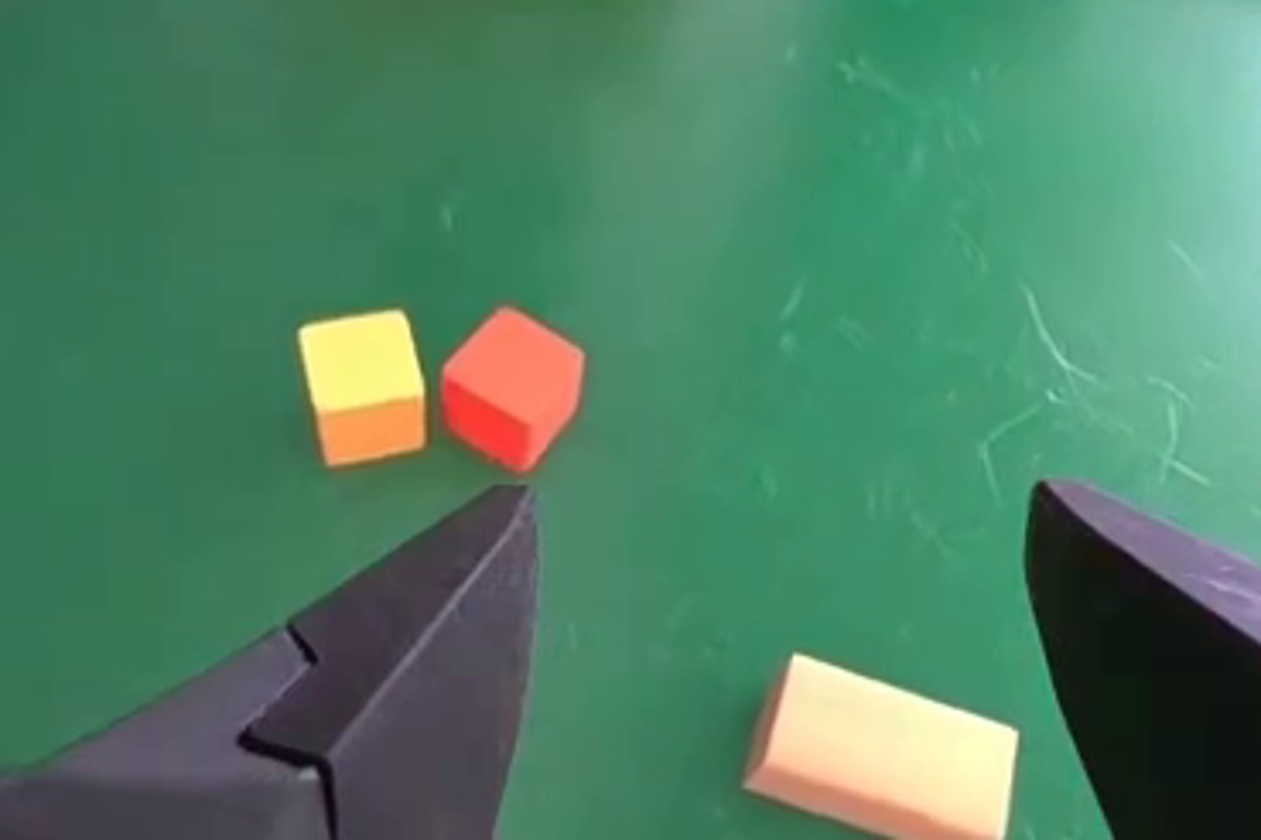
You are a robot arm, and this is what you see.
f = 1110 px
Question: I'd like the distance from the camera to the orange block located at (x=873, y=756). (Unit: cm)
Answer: The camera is 27 cm from the orange block located at (x=873, y=756).

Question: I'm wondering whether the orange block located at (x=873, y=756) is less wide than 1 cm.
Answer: No.

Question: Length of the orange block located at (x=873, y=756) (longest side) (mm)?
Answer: Maybe 63 mm.

